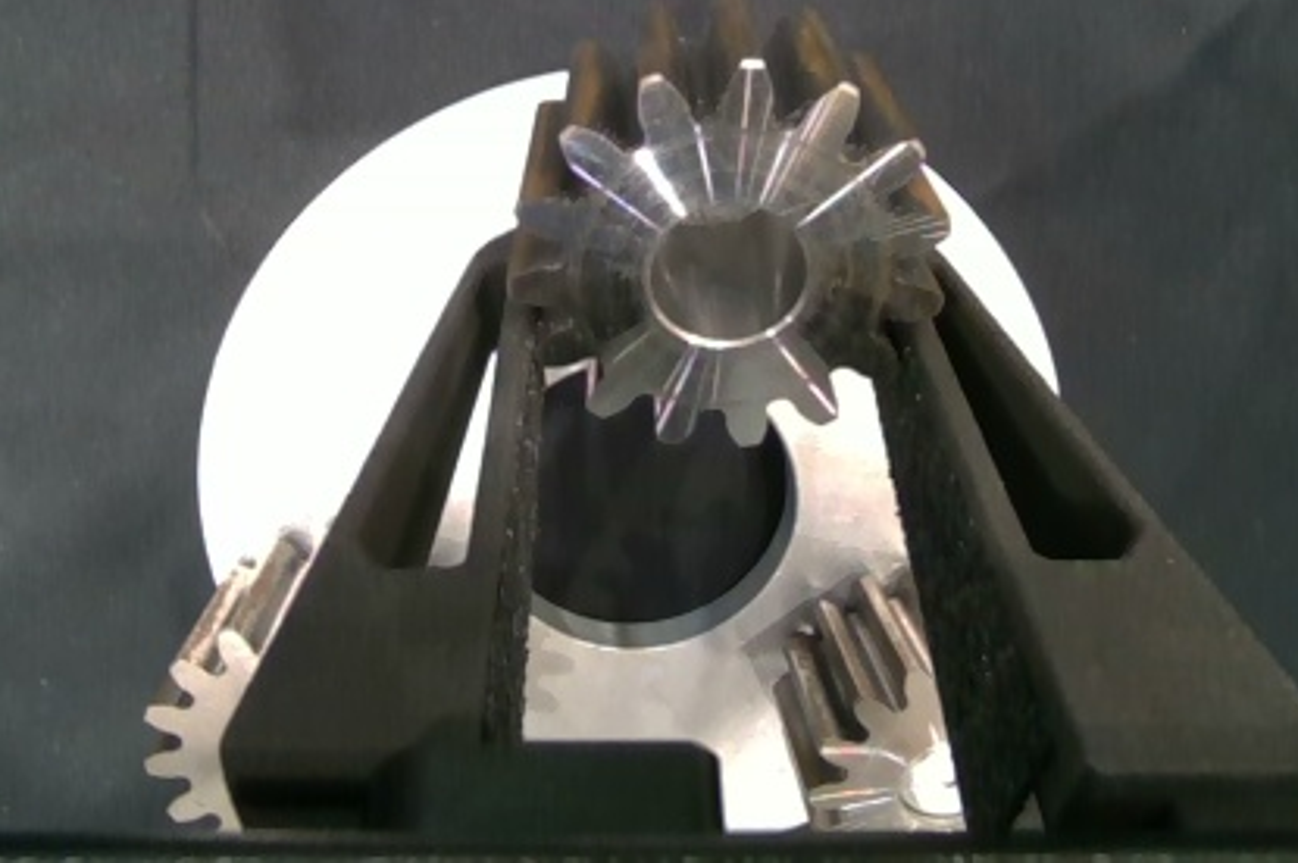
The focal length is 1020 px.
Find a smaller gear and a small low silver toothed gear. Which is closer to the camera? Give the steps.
Smaller gear: pixel (858, 692), depth ≈ 14.9 cm
Small low silver toothed gear: pixel (749, 242), depth ≈ 10.0 cm
Comparison: 10.0 < 14.9
Closer: small low silver toothed gear
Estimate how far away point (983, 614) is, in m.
0.08
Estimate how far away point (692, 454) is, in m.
0.17
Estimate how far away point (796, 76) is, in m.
0.11
